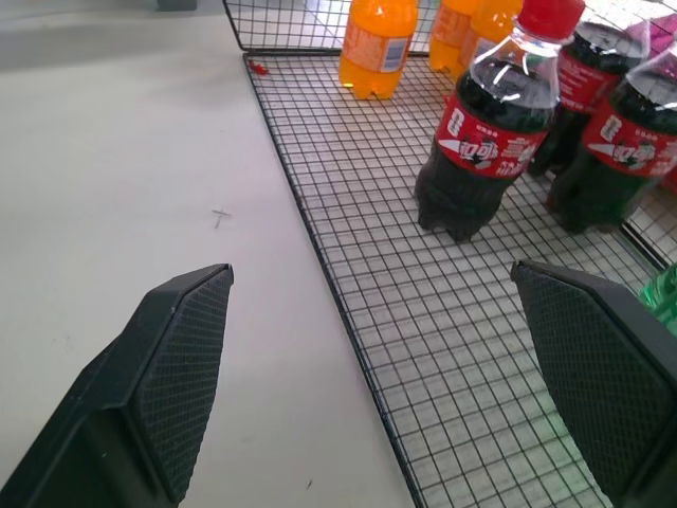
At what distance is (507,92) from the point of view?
9.10 inches

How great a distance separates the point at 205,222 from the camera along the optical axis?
0.280 m

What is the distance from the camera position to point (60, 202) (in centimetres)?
26.8

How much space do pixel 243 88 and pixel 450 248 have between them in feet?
0.799

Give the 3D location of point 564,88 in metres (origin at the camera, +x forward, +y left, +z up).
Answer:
(0.312, -0.172, 0.125)

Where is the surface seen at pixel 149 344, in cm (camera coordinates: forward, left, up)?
(6.4, 2.9, -1.4)

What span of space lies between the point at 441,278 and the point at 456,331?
4.1 centimetres

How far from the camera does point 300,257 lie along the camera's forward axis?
0.276 metres

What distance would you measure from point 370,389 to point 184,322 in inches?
6.79

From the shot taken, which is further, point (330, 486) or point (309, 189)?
point (309, 189)

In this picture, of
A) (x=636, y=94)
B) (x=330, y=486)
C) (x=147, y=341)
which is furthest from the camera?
(x=636, y=94)

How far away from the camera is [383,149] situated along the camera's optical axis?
36.8 cm

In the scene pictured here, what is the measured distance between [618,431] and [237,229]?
24.7 cm

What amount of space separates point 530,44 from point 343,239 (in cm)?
15.9

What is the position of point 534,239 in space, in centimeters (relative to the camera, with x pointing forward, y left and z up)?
(32.7, -15.6, 1.1)

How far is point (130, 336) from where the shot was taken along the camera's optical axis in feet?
0.216

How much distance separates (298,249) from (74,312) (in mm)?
135

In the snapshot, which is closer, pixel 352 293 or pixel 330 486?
pixel 330 486

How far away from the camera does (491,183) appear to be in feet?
0.886

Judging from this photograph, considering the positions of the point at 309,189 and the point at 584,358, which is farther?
the point at 309,189

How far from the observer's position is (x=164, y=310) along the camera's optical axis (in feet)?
0.233

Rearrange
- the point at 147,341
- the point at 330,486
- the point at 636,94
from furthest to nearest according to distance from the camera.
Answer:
1. the point at 636,94
2. the point at 330,486
3. the point at 147,341

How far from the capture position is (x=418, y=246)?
0.992 feet
